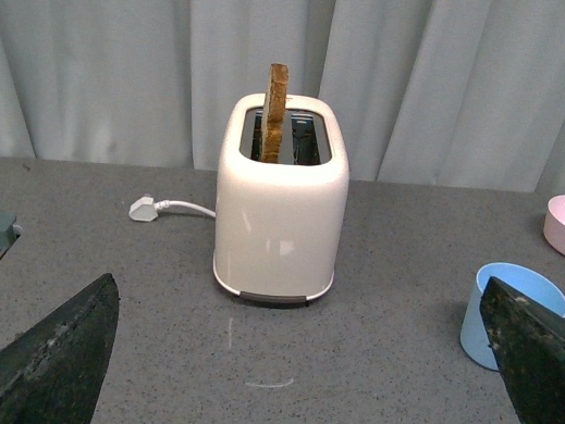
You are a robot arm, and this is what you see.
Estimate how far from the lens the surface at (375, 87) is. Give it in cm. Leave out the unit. 65.1
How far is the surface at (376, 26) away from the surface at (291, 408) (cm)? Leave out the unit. 49.1
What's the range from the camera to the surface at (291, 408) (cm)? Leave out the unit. 38.0
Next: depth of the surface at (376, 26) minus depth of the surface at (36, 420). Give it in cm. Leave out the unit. 52.9
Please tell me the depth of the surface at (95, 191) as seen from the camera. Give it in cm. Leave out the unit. 64.0
